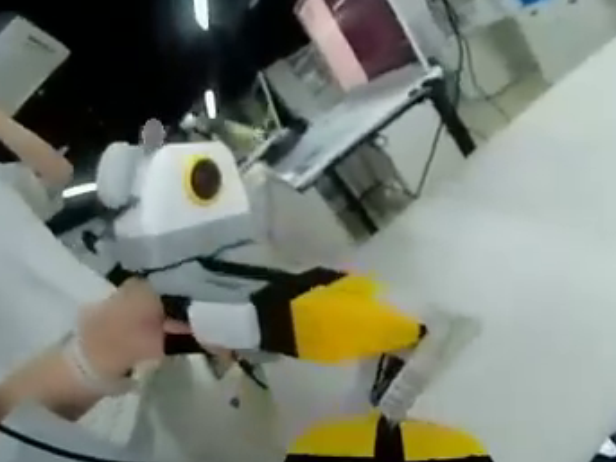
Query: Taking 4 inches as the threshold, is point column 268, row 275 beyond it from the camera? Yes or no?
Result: Yes
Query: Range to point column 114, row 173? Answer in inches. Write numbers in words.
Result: Eight inches
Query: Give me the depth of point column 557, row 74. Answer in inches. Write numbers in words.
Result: Eighty-six inches
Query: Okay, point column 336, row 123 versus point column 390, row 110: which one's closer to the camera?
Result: Point column 390, row 110
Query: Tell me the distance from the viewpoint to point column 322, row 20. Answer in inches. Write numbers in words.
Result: Twenty-six inches
